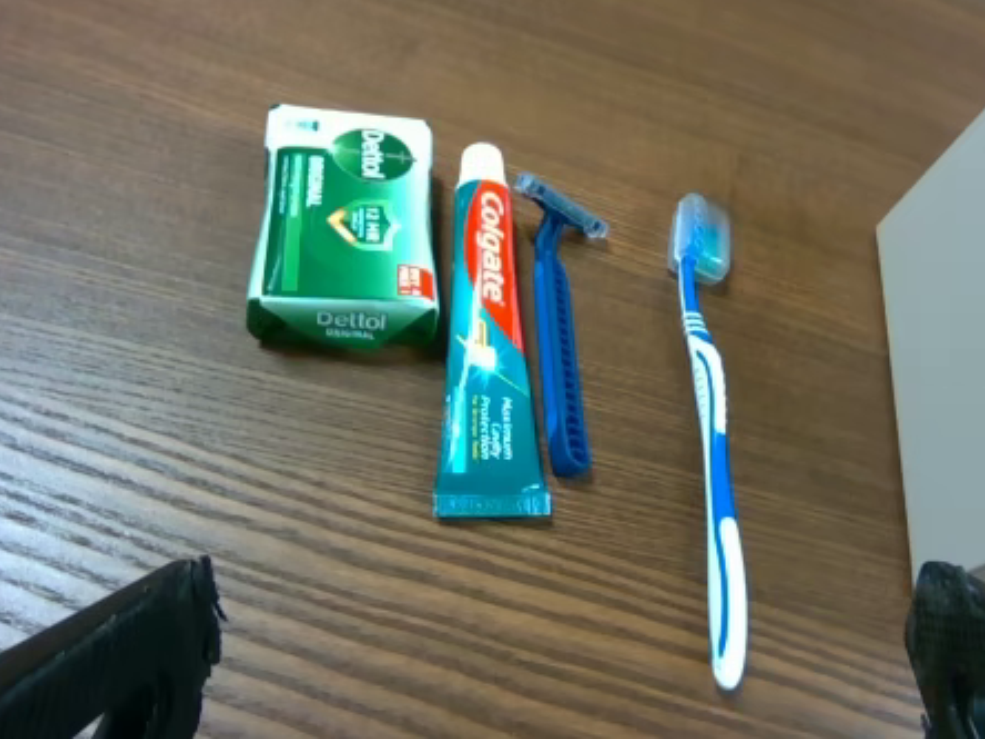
Q1. Going to the green-and-white Dettol soap pack @ (340, 276) and then back again, does the gripper move leftward first, in the camera's view?
A1. yes

Q2. Sweeping a vertical line from the image's left edge toward its right, would it reach the green-and-white Dettol soap pack @ (340, 276) before the toothbrush @ (702, 218)?
A2. yes

Q3. If the toothbrush @ (702, 218) switched sides relative to the gripper, would it end up on the camera's left?
A3. yes

Q4. Scanning upward from the bottom edge of the image, which of the green-and-white Dettol soap pack @ (340, 276) or the blue plastic disposable razor @ (569, 442) do you hit last?
A4. the green-and-white Dettol soap pack

